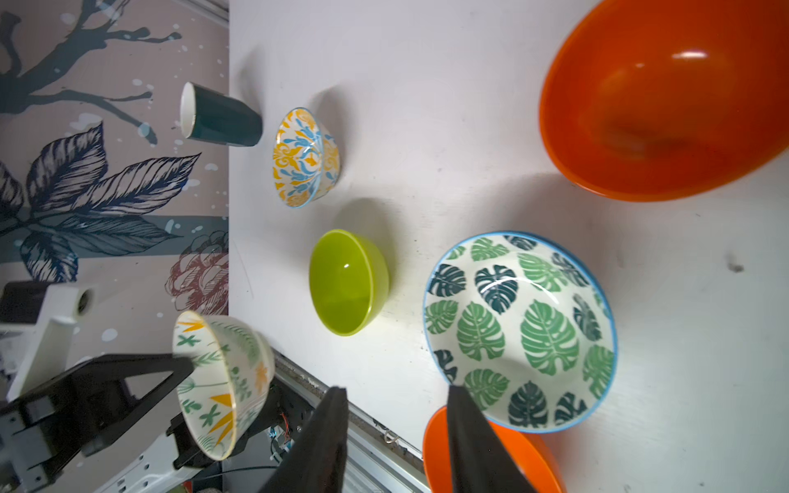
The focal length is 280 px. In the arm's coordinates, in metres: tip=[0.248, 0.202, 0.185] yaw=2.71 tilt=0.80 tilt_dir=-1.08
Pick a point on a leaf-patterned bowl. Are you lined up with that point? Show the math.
Leaf-patterned bowl: at (520, 329)
Spot straight below the gripper: (524, 312)
Error right in the picture ≈ -0.002 m
Error up in the picture ≈ -0.014 m
Picture right, in the arm's axes = (cos(yaw), sin(yaw)) = (cos(2.71), sin(2.71)) = (-0.908, 0.418)
Picture up, in the arm's axes = (-sin(yaw), cos(yaw)) = (-0.418, -0.908)
Move = error right · picture right + error up · picture up = -0.002 · (-0.908, 0.418) + (-0.014) · (-0.418, -0.908) = (0.008, 0.012) m
Target = tip + move = (0.248, 0.202) + (0.008, 0.012) = (0.256, 0.214) m
Distance to move = √(0.008² + 0.012²) = 0.014 m
Lined up (within 0.02 m)? 0.014 < 0.02, so yes
